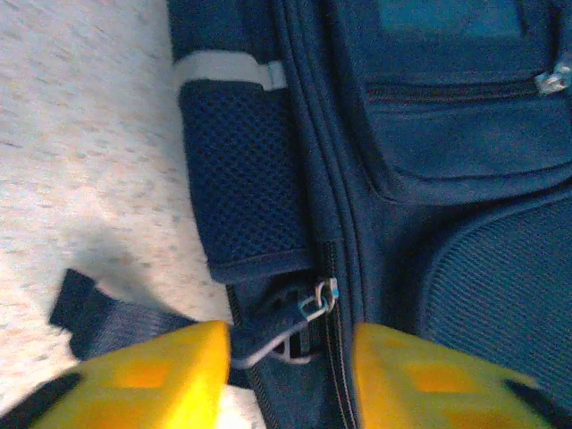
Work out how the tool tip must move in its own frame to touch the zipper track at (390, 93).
Move 1.7 in to the right, 2.0 in up and 3.8 in forward.
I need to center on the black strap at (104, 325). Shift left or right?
My answer: left.
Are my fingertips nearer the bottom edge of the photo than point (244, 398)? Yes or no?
No.
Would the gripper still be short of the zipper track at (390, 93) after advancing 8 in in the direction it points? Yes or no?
no
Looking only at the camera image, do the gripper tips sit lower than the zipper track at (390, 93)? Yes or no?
Yes.
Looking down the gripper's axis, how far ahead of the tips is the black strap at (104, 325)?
1.3 in more.
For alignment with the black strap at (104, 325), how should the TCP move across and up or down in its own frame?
The sideways and vertical offset from the gripper's axis to the black strap at (104, 325) is 2.9 in to the left and 1.1 in down.
